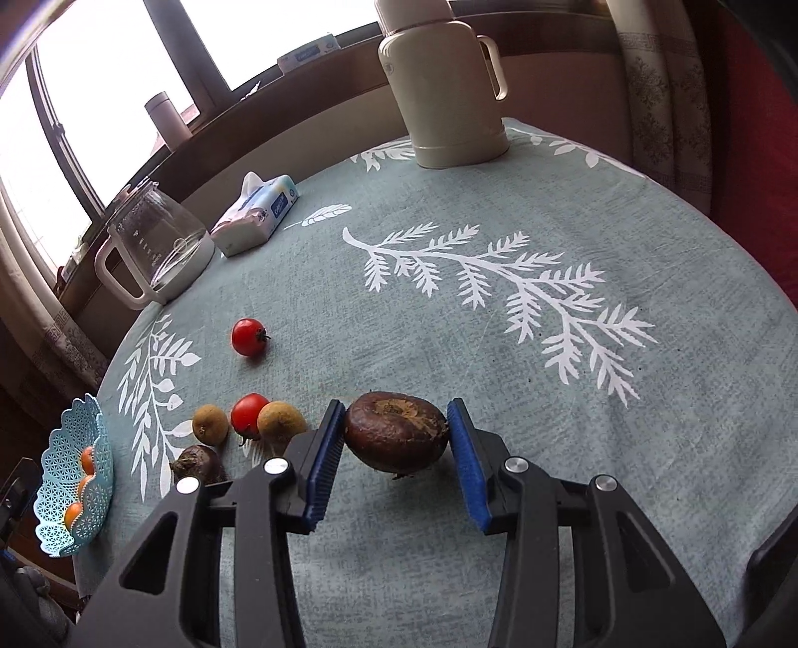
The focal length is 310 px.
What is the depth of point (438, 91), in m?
0.26
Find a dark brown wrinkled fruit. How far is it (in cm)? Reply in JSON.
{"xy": [394, 432], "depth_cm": 10.2}
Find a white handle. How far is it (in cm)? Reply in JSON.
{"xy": [134, 302], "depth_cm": 36.1}
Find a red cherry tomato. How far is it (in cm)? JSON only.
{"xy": [248, 338], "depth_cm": 21.2}
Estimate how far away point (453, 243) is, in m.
0.22
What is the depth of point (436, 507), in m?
0.11
